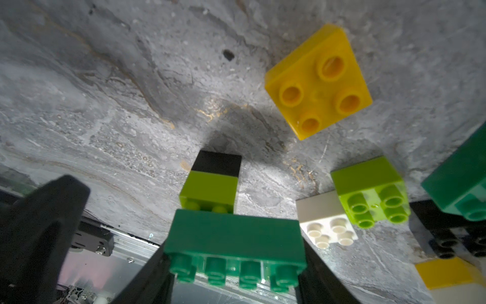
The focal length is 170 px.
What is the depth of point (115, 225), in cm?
21.8
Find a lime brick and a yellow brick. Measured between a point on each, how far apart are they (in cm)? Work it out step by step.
Lime brick: pixel (370, 185), depth ≈ 9.7 cm
Yellow brick: pixel (316, 88), depth ≈ 7.0 cm
Difference in the image plane ≈ 6.1 cm
Depth difference = 9.7 − 7.0 = 2.7 cm
Distance = √(difference in the image plane² + depth difference²) = √(6.1² + 2.7²) = 6.7 cm
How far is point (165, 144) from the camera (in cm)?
12.2
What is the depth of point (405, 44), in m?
0.07
